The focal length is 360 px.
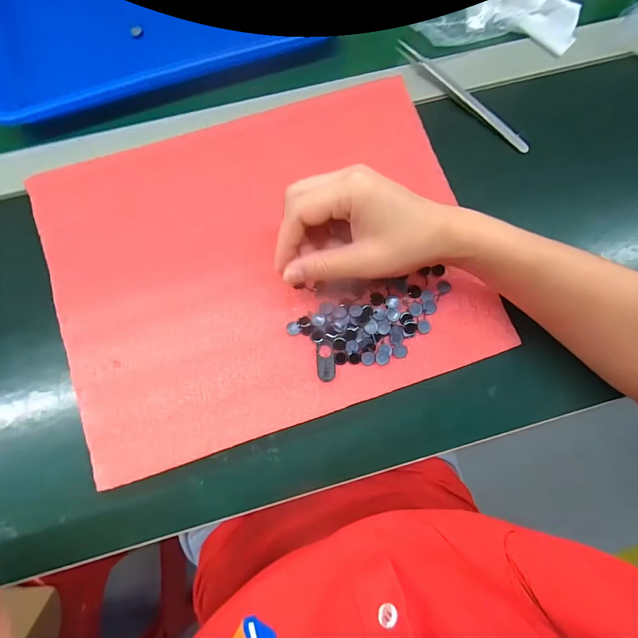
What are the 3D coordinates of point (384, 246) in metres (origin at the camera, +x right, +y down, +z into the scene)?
(0.040, -0.045, 0.222)

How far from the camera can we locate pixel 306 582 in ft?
0.770

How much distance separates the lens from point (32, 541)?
261mm

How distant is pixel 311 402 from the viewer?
274mm

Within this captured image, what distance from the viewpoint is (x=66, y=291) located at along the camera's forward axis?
28.6 centimetres

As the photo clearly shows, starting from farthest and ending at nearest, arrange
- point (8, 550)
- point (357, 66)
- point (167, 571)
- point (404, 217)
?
point (167, 571) → point (357, 66) → point (8, 550) → point (404, 217)

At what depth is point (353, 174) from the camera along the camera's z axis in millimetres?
218

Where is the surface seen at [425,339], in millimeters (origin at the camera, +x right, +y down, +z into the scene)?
(85, 16, 286)

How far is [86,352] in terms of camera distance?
0.911 feet

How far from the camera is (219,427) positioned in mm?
271

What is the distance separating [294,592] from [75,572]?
0.529 metres

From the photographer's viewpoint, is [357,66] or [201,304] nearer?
[201,304]

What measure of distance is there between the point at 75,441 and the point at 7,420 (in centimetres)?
5.6

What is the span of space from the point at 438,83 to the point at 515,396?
0.295 meters

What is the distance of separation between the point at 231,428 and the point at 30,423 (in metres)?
0.156

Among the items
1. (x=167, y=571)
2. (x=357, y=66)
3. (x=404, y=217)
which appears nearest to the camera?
(x=404, y=217)

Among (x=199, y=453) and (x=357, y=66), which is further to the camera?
(x=357, y=66)

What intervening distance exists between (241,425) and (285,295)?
0.107 metres

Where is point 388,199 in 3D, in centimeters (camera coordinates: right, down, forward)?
(4.2, -7.2, 21.6)

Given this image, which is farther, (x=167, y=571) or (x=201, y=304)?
(x=167, y=571)

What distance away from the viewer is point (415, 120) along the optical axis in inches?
12.78

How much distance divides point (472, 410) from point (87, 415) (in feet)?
0.982

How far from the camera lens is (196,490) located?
0.271 metres
